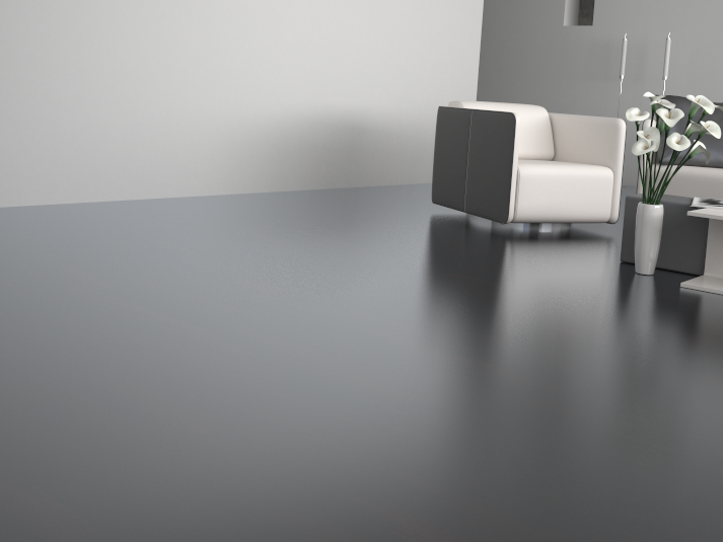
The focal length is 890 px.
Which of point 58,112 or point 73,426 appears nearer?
point 73,426

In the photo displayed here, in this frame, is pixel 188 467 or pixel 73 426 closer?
pixel 188 467

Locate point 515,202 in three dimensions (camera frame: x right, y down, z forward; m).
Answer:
(0.84, -0.38, 4.87)

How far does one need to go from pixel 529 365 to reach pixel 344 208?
3.08 m

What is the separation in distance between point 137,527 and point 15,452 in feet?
1.27

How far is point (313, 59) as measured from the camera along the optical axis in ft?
20.1

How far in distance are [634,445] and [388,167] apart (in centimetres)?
510

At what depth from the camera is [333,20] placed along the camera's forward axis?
619 cm

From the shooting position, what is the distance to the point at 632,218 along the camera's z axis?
4171 mm

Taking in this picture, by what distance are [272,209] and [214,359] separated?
2917mm

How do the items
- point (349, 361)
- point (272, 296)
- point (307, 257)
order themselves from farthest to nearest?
point (307, 257) > point (272, 296) > point (349, 361)

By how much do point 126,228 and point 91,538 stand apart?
2.95 metres

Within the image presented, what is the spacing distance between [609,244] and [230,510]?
3.56 metres

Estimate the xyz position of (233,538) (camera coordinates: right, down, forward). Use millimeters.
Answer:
(-205, 423, 1484)

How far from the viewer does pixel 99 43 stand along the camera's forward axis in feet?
15.9

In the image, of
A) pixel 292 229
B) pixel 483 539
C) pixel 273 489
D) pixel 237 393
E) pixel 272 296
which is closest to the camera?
pixel 483 539

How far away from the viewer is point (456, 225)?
5070 mm

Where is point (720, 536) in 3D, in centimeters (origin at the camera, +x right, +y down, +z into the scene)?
(62, 45, 161)

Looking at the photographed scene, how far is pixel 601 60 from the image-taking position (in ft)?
27.4

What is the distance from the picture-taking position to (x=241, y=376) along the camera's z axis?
2.26 m

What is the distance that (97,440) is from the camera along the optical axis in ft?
5.97

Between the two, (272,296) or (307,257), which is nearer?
(272,296)

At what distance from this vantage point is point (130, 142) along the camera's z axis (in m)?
5.14
